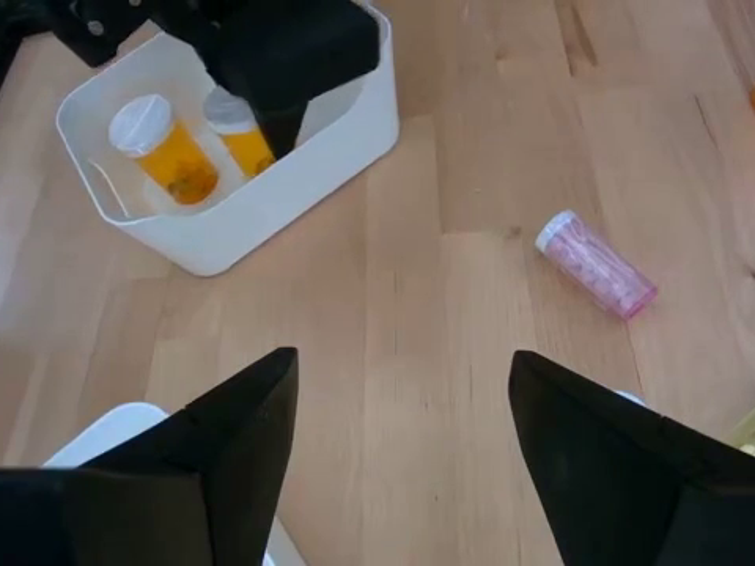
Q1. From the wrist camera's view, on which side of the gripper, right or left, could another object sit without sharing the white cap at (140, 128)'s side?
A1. right

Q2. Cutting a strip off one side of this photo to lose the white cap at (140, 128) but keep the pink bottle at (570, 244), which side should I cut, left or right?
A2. left

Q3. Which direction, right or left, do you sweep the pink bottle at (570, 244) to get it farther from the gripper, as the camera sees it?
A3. right

